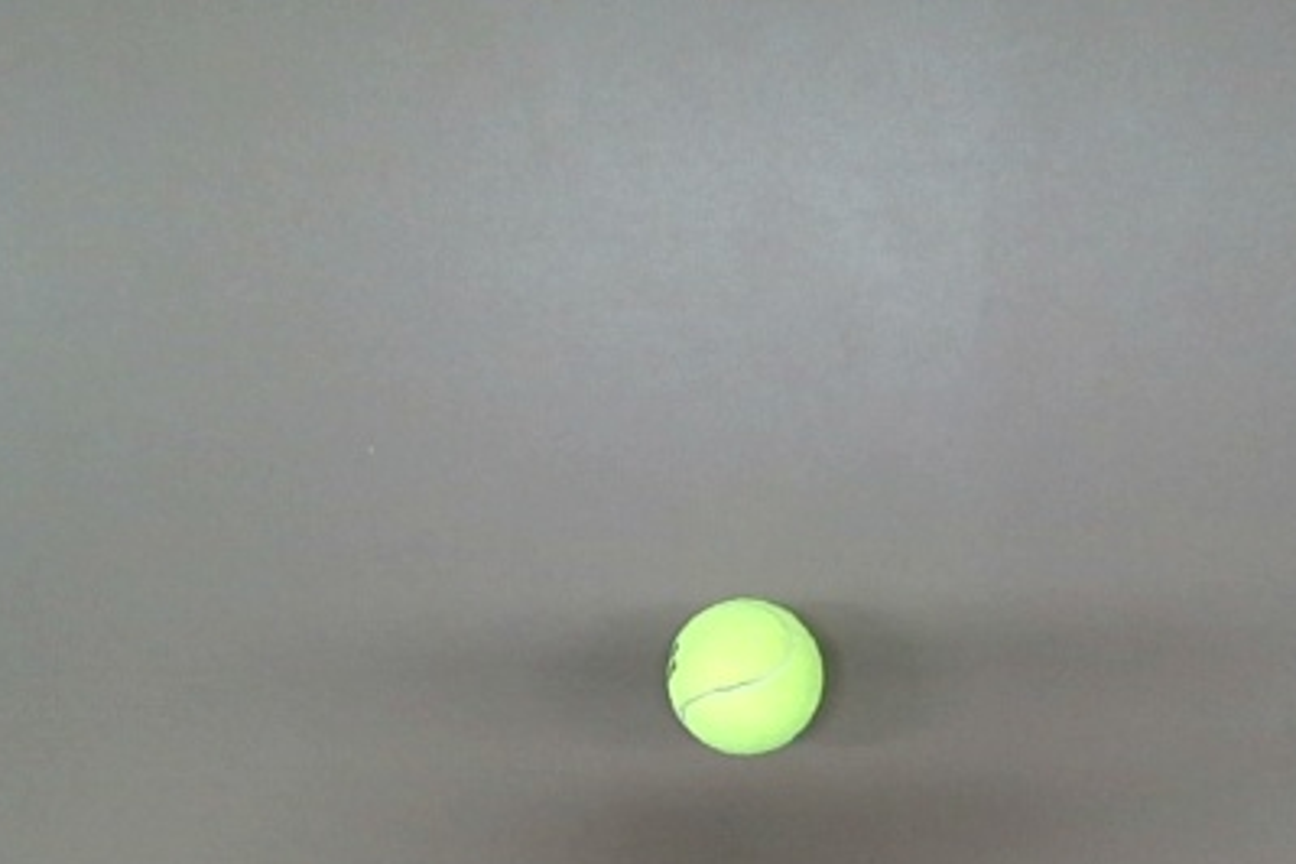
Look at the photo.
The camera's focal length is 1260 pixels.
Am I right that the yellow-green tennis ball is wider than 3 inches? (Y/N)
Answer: N
